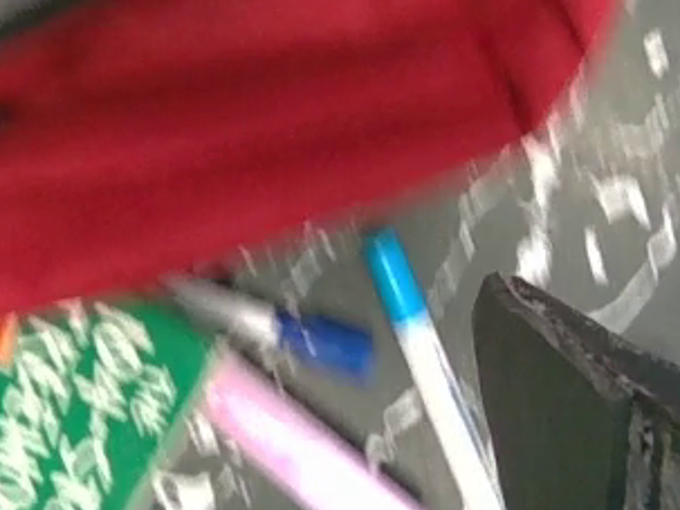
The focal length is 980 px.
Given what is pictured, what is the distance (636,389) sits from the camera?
0.099 metres

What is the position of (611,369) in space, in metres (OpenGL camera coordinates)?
(0.028, -0.012, -0.105)

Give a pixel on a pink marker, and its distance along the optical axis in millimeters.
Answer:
(317,463), 326 millimeters

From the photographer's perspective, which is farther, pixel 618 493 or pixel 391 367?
pixel 391 367

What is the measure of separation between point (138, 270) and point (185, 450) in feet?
0.321

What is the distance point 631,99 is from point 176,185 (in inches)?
5.94

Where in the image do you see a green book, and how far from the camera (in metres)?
(59, 463), 0.308 metres

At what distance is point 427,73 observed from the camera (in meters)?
0.258

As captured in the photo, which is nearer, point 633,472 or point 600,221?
point 633,472

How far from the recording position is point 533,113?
243 mm

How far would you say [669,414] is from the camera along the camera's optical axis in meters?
0.092

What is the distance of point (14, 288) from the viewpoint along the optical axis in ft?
0.879

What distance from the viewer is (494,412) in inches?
5.64

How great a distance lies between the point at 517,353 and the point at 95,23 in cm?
17.5

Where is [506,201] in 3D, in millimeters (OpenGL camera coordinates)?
(54, 18, -325)

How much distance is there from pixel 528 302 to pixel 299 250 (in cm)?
20.4

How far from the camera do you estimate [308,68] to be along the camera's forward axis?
264 millimetres

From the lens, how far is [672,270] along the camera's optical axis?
0.329 m

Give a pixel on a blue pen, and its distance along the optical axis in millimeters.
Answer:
[429, 374], 328 millimeters
